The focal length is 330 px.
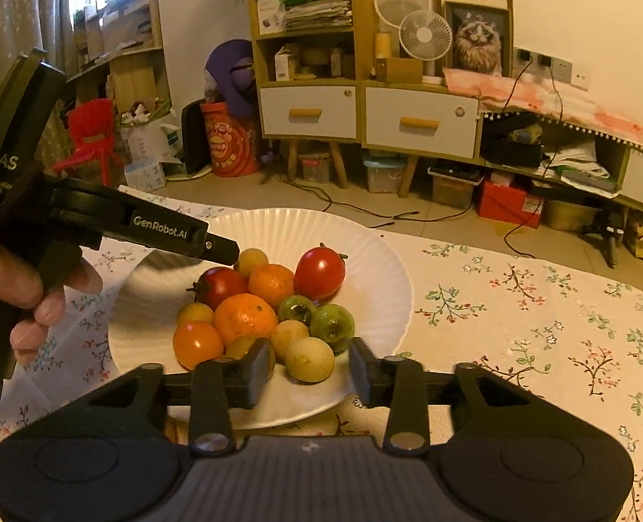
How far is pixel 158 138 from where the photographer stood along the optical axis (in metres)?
1.412

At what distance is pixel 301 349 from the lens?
16.8cm

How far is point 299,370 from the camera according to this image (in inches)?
6.50

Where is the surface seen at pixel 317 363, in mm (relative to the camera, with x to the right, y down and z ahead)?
(-2, 52, 164)

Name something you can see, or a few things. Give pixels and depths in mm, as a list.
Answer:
- paper plate (383,251): 249 mm
- pale yellow fruit (310,359): 164 mm

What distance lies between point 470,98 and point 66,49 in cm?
260.4

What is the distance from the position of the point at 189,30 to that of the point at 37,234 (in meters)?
1.753

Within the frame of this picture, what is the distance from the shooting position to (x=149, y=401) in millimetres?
65

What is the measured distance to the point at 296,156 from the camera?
1250mm

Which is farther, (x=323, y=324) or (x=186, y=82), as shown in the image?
(x=186, y=82)

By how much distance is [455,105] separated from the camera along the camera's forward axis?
34.29 inches

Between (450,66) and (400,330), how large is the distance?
1.187m

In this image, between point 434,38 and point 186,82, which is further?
point 186,82

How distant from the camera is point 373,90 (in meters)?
0.947

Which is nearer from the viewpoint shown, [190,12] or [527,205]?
[527,205]

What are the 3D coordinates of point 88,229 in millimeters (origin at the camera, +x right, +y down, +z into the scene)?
(-103, -15, 119)

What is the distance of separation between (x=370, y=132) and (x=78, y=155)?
134.6cm

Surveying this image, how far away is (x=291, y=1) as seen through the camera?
855 millimetres
